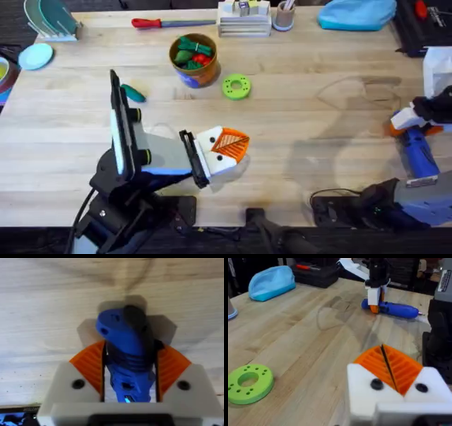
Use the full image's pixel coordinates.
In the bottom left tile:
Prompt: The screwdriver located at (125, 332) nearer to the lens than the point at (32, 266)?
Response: No

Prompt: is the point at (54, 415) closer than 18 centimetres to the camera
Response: Yes

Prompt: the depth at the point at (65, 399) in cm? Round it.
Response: 14 centimetres

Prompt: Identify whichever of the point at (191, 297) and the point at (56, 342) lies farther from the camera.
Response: The point at (56, 342)

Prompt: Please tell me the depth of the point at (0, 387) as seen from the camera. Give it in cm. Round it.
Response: 29 centimetres

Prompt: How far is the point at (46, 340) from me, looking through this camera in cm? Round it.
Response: 20 centimetres

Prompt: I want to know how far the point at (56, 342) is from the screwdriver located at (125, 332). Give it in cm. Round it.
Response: 9 centimetres

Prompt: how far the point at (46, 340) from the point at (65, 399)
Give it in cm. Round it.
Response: 9 centimetres

